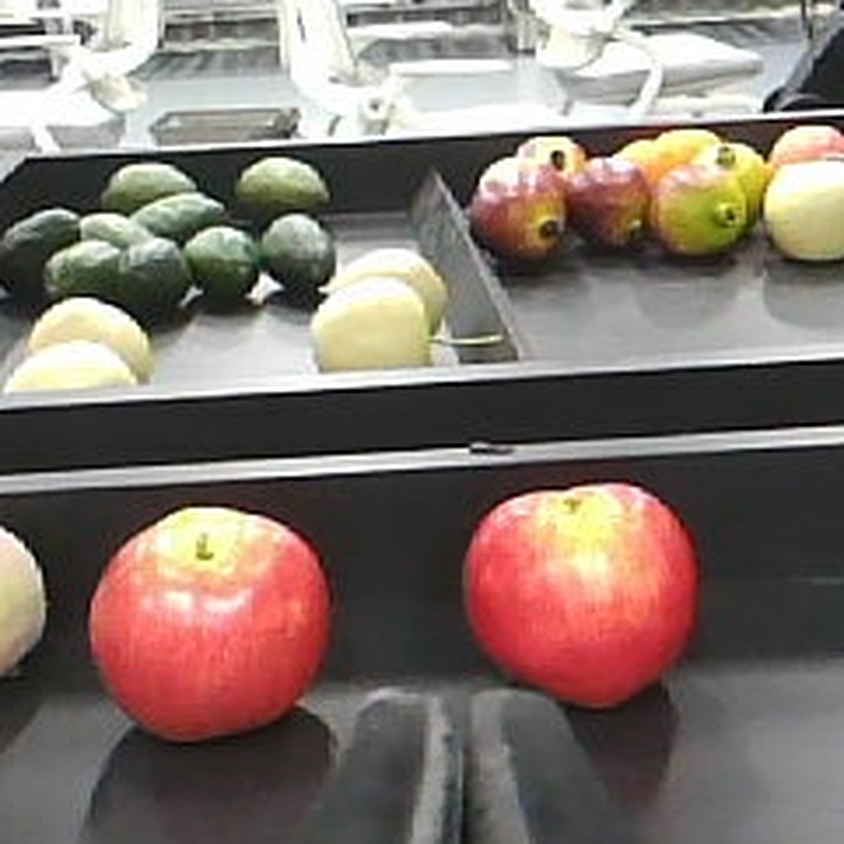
Reading the objects left to right like words in a sentence, does the red round fruit at 208,611 come before or after the dark red apple?
Before
Scanning the photo from the right edge inward, does the dark red apple show up later than the red round fruit at 208,611?
No
